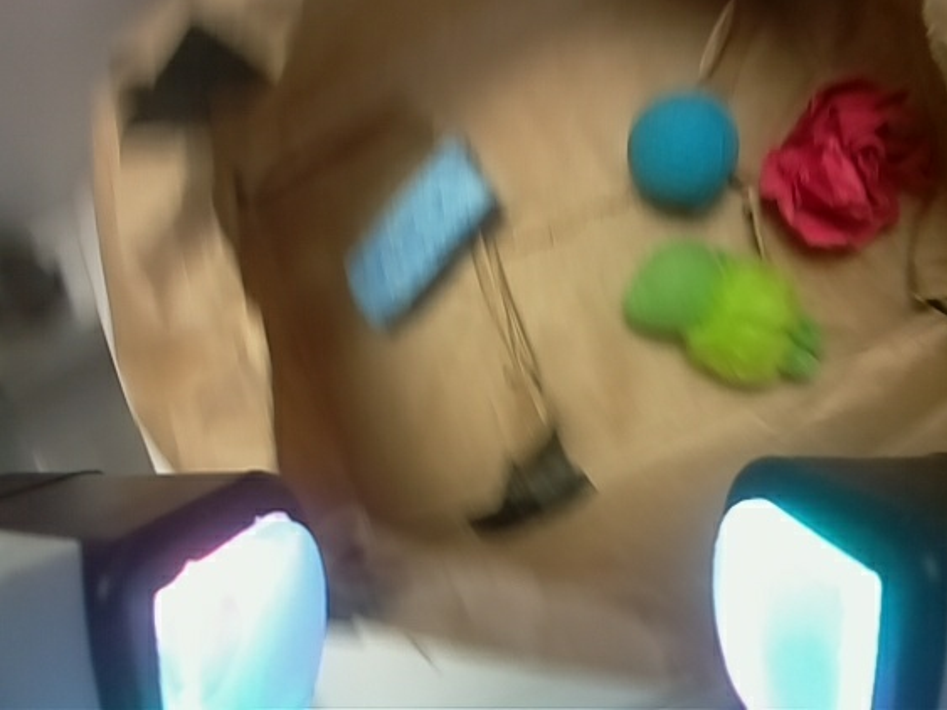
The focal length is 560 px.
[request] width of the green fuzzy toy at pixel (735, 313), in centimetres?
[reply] Roughly 4.2 centimetres
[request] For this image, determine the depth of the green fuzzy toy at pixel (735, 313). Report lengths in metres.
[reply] Roughly 0.190 metres
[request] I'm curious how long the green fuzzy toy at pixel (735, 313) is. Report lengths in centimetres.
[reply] Roughly 7.3 centimetres
